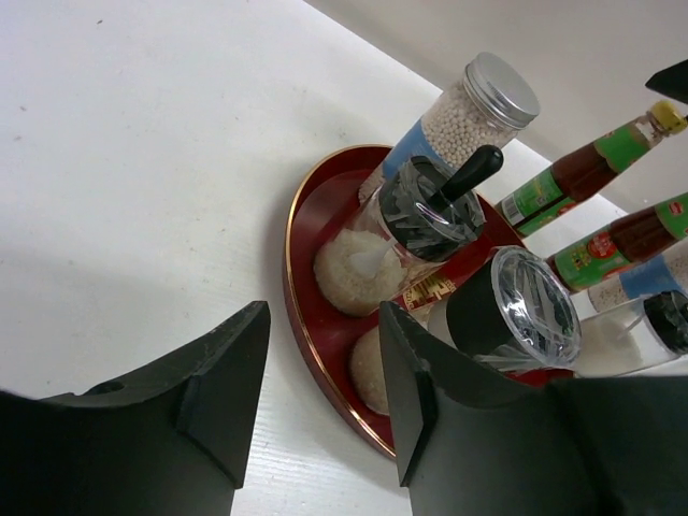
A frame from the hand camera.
Which direction and how far sideways to align the fingertips with the shaker at pixel (426, 214)?
(A) 5 cm to the right (B) 5 cm to the left
(A) 5 cm to the right
Say whether the red plate at pixel (326, 199) is less than 43 cm from the pincer tips.
(A) No (B) Yes
(B) Yes
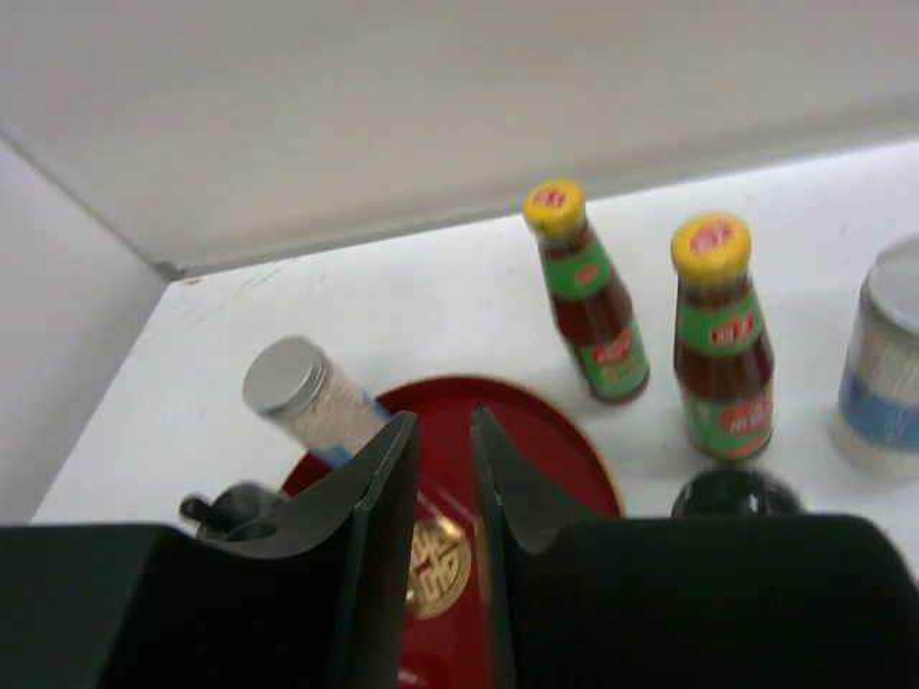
Which direction and how far sideways to align the fingertips with the silver-lidded shaker at pixel (295, 386)?
(A) 10 cm to the left (B) 10 cm to the right
(A) 10 cm to the left
Say whether the sauce bottle at pixel (592, 302) is less than 40 cm from the pincer tips.
(A) Yes (B) No
(A) Yes
